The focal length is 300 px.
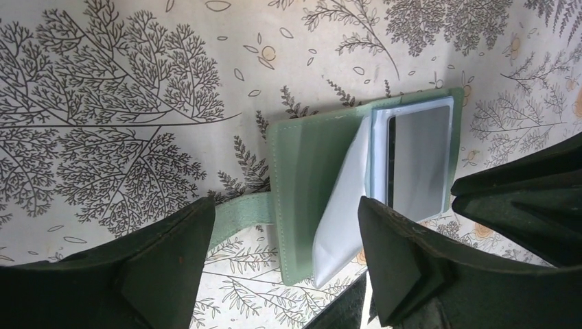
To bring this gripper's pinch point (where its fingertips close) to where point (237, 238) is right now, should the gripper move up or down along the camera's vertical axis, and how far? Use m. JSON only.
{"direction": "down", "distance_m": 0.023}

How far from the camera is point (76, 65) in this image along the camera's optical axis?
120 millimetres

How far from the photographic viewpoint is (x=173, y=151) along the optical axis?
0.146 m

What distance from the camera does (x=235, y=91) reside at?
15.0 centimetres

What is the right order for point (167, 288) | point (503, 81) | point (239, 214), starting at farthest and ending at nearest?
1. point (503, 81)
2. point (239, 214)
3. point (167, 288)

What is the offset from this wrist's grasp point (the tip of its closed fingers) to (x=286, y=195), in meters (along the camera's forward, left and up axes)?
(0.021, 0.001, 0.003)

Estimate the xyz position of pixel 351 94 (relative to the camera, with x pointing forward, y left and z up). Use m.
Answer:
(0.181, -0.036, 0.045)

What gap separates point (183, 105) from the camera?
0.142 metres

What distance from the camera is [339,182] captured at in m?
0.180

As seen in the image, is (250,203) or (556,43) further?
(556,43)

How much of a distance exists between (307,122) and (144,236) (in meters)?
0.103

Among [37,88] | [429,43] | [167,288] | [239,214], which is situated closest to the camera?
[167,288]

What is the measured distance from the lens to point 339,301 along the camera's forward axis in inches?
9.10

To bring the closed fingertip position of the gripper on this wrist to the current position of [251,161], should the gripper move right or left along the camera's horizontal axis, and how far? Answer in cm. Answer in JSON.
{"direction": "left", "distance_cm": 2.1}

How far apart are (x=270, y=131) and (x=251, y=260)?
8.3 cm

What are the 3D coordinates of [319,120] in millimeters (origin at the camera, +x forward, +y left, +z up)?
(168, -15, 26)

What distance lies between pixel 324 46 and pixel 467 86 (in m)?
0.131

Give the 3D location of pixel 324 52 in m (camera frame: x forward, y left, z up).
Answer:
(0.165, -0.018, 0.065)

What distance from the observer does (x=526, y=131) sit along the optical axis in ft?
0.912

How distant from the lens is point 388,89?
192 millimetres

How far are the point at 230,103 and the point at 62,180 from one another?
0.272 feet

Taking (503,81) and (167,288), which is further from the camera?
(503,81)

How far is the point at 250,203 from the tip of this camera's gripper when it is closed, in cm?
3.2

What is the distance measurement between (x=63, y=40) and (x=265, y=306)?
0.183 meters

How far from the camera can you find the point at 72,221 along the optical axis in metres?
0.135

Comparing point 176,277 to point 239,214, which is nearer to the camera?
point 176,277

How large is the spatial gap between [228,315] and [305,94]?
14.7cm
